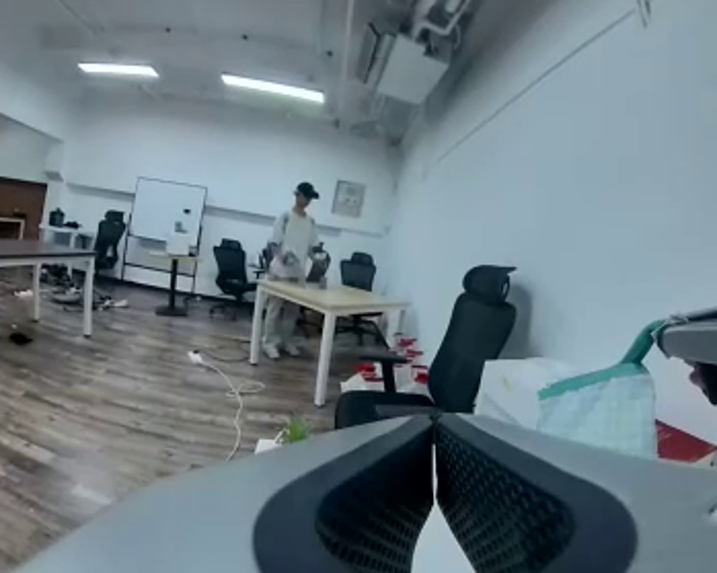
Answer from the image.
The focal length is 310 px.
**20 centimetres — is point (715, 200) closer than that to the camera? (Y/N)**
N.

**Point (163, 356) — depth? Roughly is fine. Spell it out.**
Two hundred seventy-one centimetres.

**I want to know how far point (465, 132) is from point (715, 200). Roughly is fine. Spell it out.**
Two hundred three centimetres.

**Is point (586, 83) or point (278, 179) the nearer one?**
Point (586, 83).

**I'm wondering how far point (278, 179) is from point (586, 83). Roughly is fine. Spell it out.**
Four hundred sixty-three centimetres.

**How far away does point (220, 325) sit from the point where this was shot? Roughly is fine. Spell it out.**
Three hundred ninety-two centimetres.

